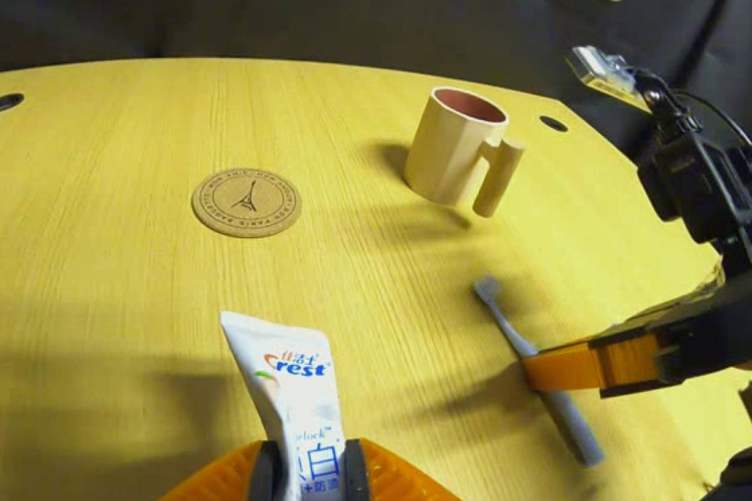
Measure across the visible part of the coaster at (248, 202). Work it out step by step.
Physical span: about 8.8 cm
Edges: (193, 203), (300, 203)
Span in the image = 300 - 193 = 107 px
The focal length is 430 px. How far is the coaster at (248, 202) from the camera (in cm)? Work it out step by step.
Depth = focal length * physical span / span in the image = 430 * 8.8 / 107 = 35.4 cm
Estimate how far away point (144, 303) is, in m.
0.258
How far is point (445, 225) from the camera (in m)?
0.369
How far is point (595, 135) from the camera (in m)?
0.632
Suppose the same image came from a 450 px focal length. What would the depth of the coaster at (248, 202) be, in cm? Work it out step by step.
Depth = focal length * physical span / span in the image = 450 * 8.8 / 107 = 37.0 cm
